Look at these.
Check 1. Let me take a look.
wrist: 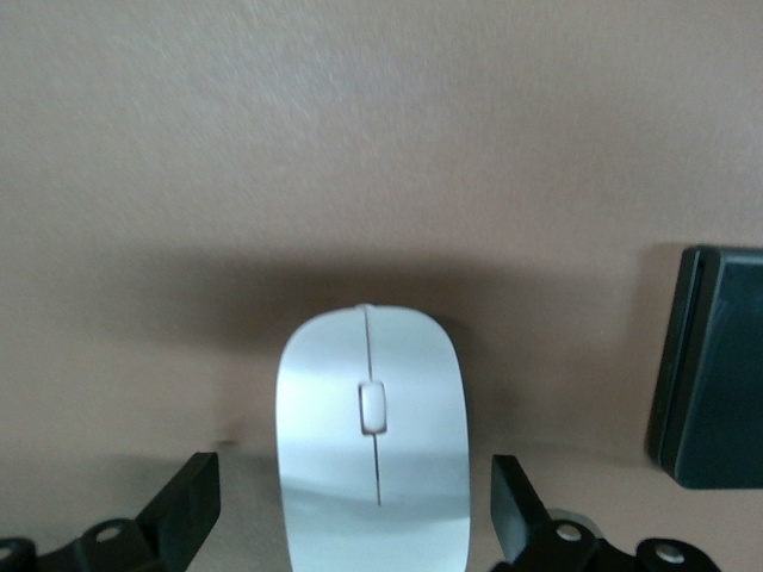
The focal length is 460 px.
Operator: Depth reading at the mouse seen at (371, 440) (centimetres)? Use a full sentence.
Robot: The mouse seen at (371, 440) is at a depth of 14 centimeters.
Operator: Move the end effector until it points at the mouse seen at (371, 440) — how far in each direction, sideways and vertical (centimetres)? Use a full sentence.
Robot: To face the mouse seen at (371, 440) head-on, the hand should translate 1 centimeter right and 2 centimeters up.
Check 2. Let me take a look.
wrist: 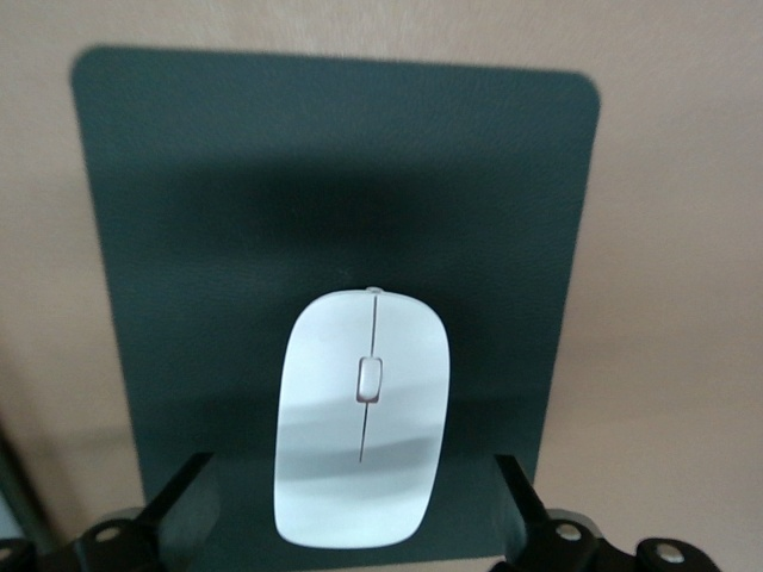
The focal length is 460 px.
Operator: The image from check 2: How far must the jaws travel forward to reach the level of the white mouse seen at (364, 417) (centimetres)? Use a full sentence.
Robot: The white mouse seen at (364, 417) lies ahead of the gripper tips, along the gripper axis, by 1 centimeter.
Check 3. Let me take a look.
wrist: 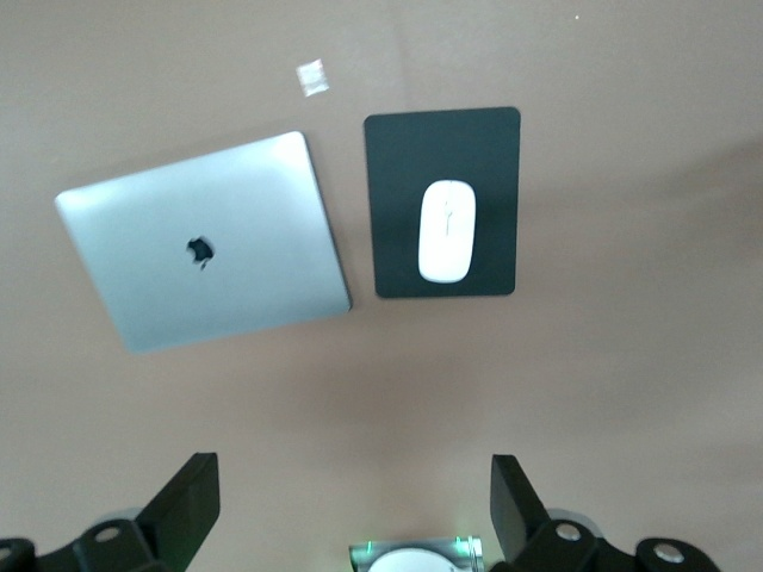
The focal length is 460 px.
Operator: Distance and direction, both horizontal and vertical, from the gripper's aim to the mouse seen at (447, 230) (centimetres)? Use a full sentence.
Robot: Before approaching the mouse seen at (447, 230), the arm must first move 8 centimeters right and 10 centimeters up.
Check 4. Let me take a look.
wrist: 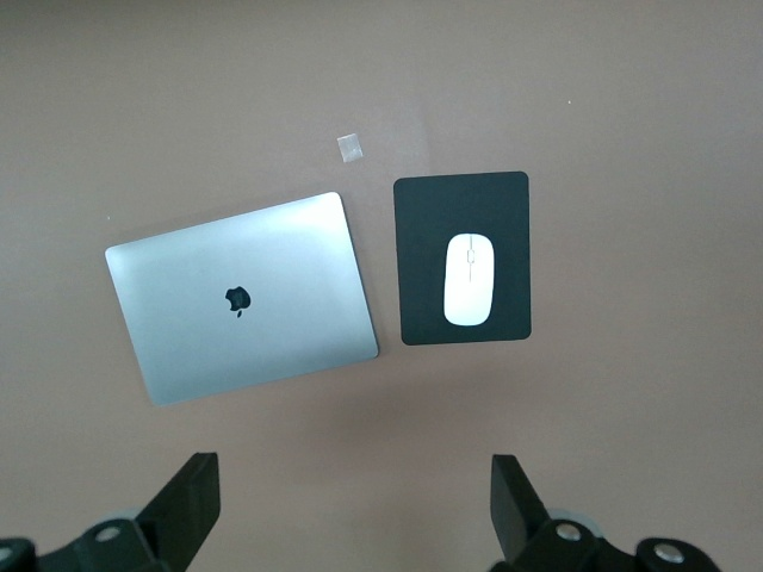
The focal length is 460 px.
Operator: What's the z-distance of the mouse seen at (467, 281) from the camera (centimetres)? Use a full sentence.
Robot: From the look of it, the mouse seen at (467, 281) is 57 centimeters from the camera.
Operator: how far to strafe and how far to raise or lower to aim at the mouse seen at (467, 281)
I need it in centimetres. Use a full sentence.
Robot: For a straight-on approach to the mouse seen at (467, 281), shift the end effector 11 centimeters right and 4 centimeters up.
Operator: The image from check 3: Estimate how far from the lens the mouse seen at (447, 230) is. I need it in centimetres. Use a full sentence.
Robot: From the look of it, the mouse seen at (447, 230) is 51 centimeters from the camera.
